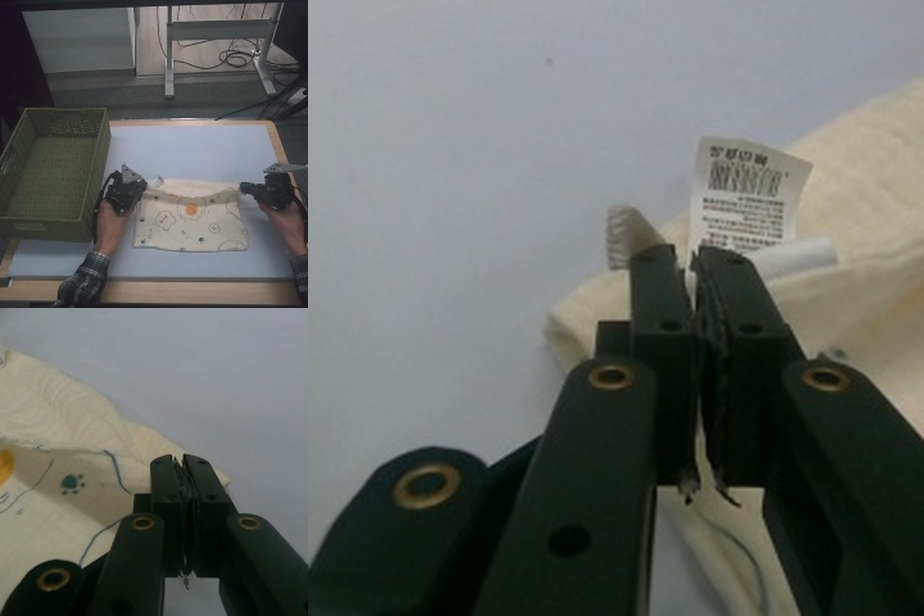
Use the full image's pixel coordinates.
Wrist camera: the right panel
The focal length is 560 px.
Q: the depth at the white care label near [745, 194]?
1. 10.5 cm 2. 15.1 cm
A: 2.
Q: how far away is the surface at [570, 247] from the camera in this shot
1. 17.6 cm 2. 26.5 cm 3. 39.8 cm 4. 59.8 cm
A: 1.
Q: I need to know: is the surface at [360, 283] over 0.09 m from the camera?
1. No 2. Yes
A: 2.
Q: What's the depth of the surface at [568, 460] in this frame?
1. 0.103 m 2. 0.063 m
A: 2.
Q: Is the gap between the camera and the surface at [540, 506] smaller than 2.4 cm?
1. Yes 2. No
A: 2.
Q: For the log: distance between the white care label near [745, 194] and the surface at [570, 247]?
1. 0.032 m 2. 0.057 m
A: 2.
